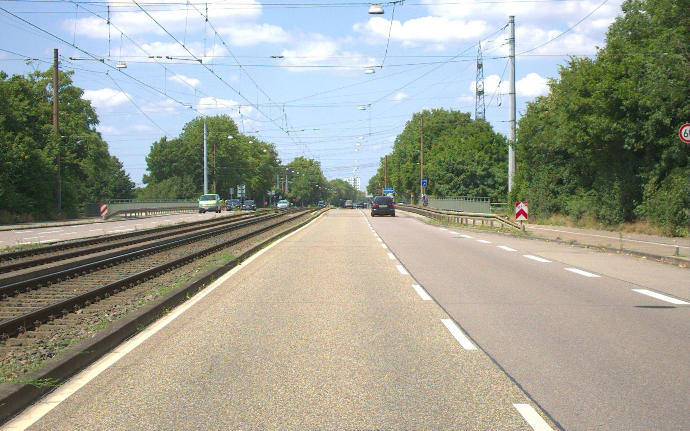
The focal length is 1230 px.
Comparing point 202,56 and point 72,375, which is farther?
point 202,56

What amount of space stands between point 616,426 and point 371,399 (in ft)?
6.25

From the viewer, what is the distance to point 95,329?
13.2 metres

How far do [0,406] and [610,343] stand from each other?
6936 millimetres

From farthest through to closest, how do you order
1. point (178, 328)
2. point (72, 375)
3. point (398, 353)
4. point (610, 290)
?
1. point (610, 290)
2. point (178, 328)
3. point (398, 353)
4. point (72, 375)

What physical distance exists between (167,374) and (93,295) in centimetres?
888

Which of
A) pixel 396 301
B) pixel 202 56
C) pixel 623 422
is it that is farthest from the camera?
pixel 202 56

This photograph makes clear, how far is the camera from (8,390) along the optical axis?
28.2ft

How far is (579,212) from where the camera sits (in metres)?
60.4

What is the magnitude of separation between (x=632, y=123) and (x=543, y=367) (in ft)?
120

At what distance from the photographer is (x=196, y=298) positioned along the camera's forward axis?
1787cm

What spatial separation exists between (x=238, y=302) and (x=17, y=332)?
4832 mm

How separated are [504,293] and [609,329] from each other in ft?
16.5

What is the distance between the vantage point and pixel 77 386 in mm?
9825

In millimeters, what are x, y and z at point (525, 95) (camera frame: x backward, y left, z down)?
(-74153, -10992, -6936)

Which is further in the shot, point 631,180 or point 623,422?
point 631,180

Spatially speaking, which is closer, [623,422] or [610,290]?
[623,422]

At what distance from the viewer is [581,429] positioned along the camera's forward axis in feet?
27.0

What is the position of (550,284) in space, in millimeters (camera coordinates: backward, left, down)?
(-21423, -3608, 1278)

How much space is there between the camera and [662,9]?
153 ft

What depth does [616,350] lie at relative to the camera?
1239cm

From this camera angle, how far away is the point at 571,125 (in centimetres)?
5771

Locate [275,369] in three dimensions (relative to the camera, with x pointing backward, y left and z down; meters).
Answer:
(-10.86, 0.59, 1.39)
